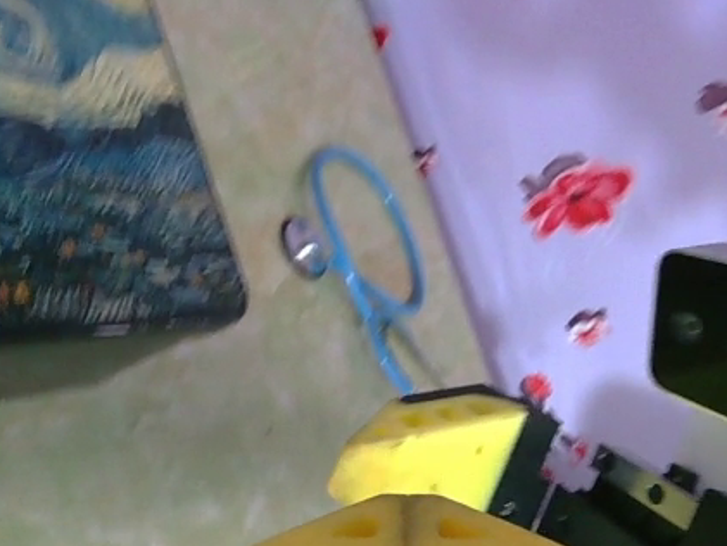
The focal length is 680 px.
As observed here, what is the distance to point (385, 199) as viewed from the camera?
2.069 feet

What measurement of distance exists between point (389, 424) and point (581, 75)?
62.5cm

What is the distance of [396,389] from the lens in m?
0.514

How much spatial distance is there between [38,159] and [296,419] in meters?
0.234

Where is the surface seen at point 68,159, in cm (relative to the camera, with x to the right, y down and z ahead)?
(-9.4, -3.6, 22.1)

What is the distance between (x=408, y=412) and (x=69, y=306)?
0.338 feet

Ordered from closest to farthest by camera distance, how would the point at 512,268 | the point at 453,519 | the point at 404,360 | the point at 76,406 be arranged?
the point at 453,519 < the point at 76,406 < the point at 404,360 < the point at 512,268

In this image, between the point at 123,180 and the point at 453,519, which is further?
the point at 123,180

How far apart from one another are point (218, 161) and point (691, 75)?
1.612ft

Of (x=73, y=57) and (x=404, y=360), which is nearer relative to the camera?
(x=73, y=57)

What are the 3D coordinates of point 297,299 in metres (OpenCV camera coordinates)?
(-0.043, 0.018, 0.453)

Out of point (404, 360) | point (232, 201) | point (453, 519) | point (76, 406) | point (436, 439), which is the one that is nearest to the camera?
point (453, 519)

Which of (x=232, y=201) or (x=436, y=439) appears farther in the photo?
(x=232, y=201)

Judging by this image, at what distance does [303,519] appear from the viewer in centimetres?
37.3

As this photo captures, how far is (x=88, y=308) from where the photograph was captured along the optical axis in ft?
0.675

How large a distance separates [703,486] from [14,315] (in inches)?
7.66

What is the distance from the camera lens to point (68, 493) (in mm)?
270

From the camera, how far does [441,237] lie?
2.349 feet

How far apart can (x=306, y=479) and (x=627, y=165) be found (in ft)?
1.588

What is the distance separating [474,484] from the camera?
0.662 feet

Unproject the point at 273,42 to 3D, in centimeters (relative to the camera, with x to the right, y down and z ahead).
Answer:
(-7.4, -19.2, 56.9)

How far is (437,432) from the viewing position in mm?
190

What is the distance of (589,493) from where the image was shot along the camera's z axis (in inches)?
8.37
